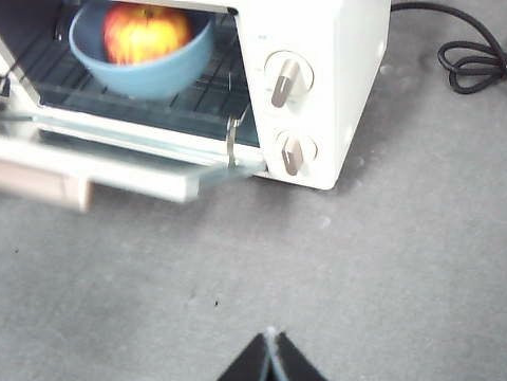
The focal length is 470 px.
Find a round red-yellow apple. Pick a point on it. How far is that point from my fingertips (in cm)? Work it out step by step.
Where the fingertips would meet: pixel (272, 344), depth ≈ 13.4 cm
Round red-yellow apple: pixel (145, 30), depth ≈ 38.2 cm
Forward = object depth − fingertip depth = 38.2 − 13.4 = 24.8 cm
Right of the fingertips ≈ -10.1 cm
Down from the fingertips ≈ -20.3 cm
Distance = √(forward² + right² + down²) = √(24.8² + (-10.1)² + (-20.3)²) = 33.6 cm
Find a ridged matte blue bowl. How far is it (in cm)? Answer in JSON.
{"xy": [143, 69], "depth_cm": 37.4}
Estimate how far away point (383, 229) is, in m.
0.444
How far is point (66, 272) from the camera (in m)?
0.455
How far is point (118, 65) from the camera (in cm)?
39.4
